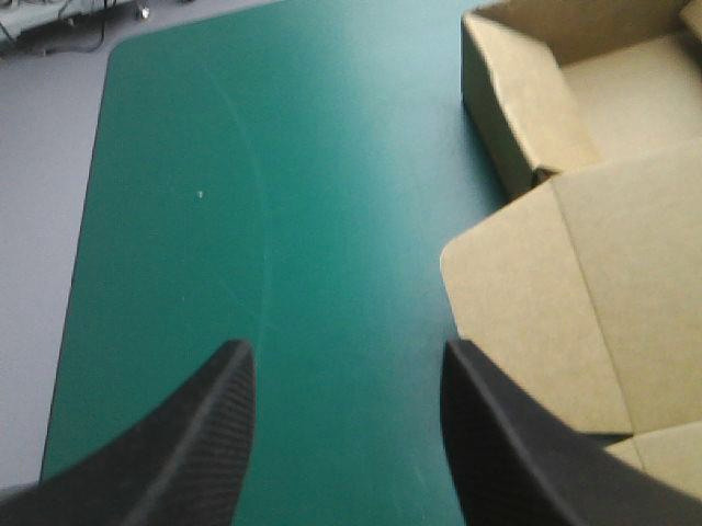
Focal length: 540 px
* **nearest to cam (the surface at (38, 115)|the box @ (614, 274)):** box @ (614, 274)
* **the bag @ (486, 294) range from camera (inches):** no bag in this image
